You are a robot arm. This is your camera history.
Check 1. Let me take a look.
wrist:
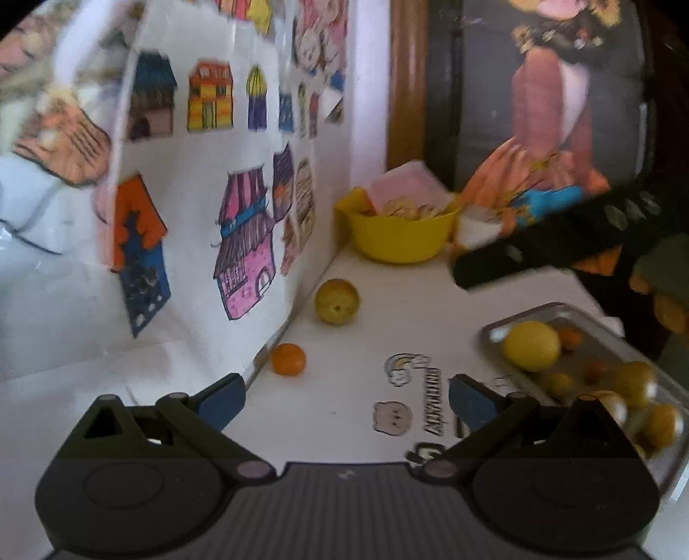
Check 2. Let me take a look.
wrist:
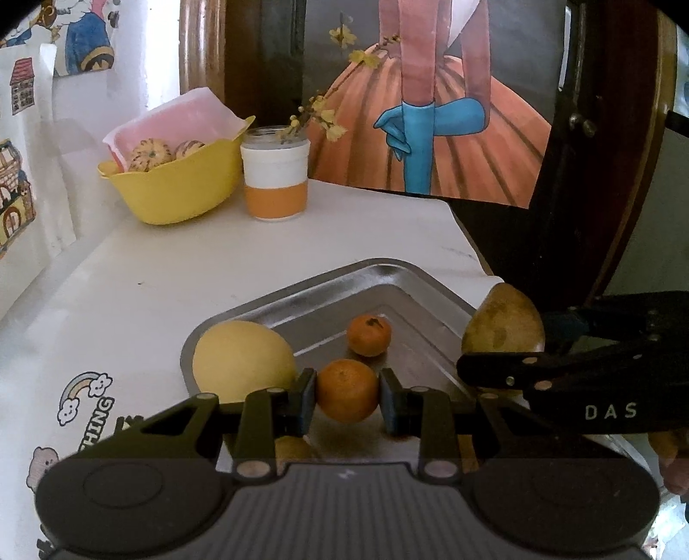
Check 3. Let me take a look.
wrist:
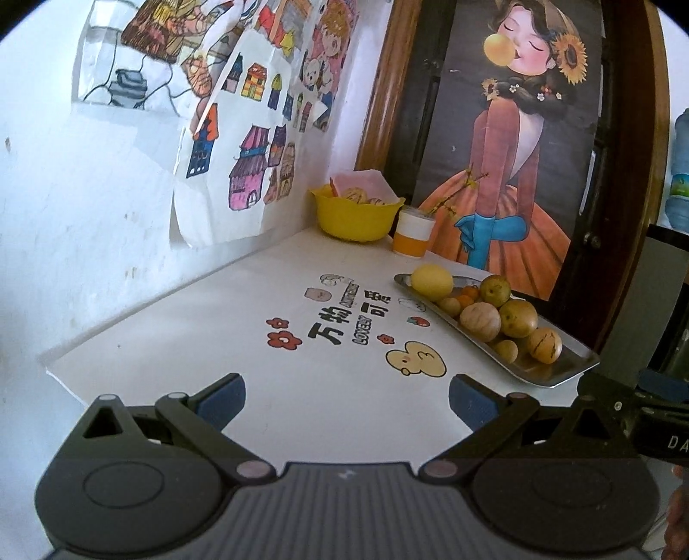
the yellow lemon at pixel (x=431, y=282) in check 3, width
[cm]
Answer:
Approximately 6.2 cm.
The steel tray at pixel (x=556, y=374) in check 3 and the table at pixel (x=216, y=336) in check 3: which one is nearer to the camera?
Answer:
The table is closer.
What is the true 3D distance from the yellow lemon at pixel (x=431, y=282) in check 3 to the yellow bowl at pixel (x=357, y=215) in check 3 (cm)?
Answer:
26.4 cm or so.
